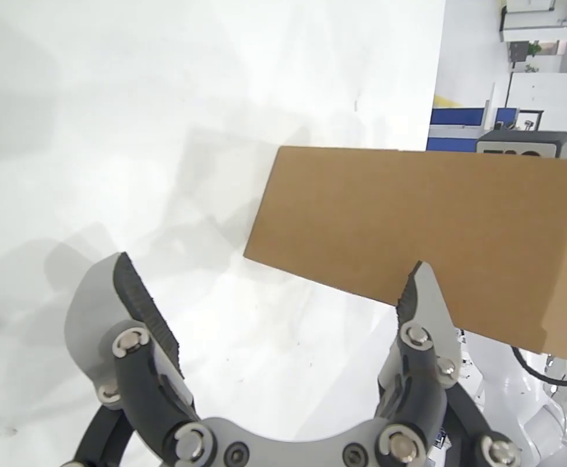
Along the camera's viewing axis, the spot at (280, 25) is 0.178 m out.
The distance from the spot at (318, 50) to the carton at (439, 244) is 0.169 m.
Along the camera's viewing axis, the carton at (439, 244) is 0.130 m out.
Relative to the camera, the spot at (458, 78) sits at a depth of 3.615 m.
The distance between the lens and the spot at (318, 50) is 0.212 m.
The image puts the spot at (478, 323) at a depth of 0.115 m.
In the depth comparison of the spot at (370, 233) and the spot at (95, 75), the closer one is the spot at (95, 75).
From the viewpoint of this photo, the spot at (340, 65) is 0.239 m away.
